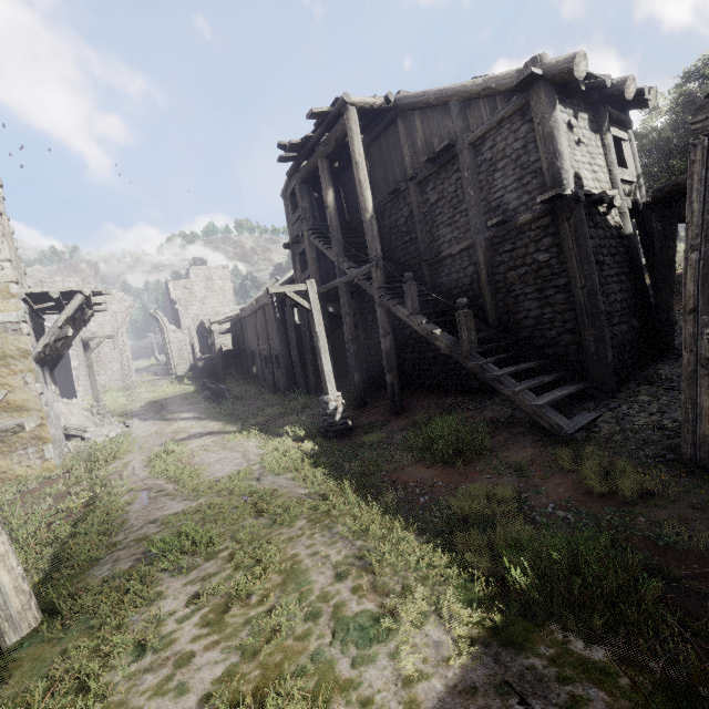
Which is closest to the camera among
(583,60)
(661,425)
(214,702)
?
(214,702)

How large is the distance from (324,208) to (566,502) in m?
17.3

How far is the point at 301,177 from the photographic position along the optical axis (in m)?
15.2

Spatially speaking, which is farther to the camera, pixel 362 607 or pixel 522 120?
pixel 522 120

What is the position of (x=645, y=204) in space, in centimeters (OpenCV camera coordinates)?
(895, -462, 1091)

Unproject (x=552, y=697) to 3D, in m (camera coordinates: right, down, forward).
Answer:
(1.43, 2.48, 2.56)

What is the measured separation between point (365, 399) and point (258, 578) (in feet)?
31.6

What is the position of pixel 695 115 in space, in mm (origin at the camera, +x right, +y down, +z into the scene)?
(4688, -3286, 4879)

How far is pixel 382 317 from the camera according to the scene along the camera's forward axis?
11789mm

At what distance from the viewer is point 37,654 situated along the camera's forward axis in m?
4.07

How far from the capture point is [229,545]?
18.2 ft

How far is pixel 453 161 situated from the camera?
1113 centimetres

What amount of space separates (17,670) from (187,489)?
13.7 feet

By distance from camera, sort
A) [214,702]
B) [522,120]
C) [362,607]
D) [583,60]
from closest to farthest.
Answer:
[214,702]
[362,607]
[583,60]
[522,120]

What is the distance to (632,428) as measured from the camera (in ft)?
21.5

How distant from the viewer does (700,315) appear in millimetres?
4906

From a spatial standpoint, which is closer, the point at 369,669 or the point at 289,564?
the point at 369,669

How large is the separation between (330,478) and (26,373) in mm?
11552

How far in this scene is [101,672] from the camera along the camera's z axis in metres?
3.57

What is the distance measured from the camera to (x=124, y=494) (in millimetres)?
8406

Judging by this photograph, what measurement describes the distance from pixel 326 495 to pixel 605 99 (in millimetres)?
12329

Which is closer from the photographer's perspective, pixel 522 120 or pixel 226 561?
pixel 226 561

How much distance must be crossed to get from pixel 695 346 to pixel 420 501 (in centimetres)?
462
